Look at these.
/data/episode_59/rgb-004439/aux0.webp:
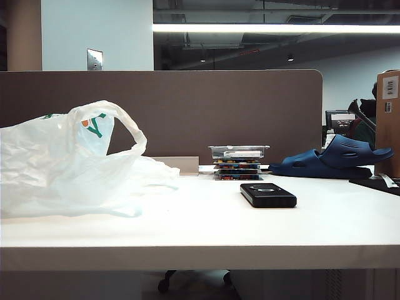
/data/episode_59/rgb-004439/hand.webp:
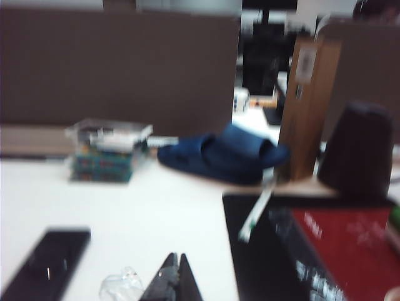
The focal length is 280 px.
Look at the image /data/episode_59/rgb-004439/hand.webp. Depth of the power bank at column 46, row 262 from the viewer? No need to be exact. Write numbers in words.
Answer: thirty-eight centimetres
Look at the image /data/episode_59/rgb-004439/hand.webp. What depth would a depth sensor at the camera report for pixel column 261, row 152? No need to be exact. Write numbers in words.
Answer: sixty-one centimetres
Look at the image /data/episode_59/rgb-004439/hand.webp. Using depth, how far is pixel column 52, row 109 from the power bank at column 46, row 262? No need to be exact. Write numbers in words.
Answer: fifty-one centimetres
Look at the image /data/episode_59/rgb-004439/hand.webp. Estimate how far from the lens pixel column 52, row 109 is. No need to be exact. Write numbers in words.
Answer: seventy-seven centimetres
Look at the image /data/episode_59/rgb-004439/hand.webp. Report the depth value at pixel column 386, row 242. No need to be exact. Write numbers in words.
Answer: forty-six centimetres
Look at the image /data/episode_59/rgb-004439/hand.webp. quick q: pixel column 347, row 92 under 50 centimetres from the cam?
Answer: no
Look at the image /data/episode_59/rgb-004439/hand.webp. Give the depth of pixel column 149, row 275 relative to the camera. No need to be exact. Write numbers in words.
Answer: thirty-nine centimetres
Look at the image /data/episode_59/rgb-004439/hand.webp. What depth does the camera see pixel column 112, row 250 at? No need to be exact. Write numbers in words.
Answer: forty-three centimetres
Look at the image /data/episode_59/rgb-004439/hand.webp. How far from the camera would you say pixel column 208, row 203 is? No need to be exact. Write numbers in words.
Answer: fifty-five centimetres
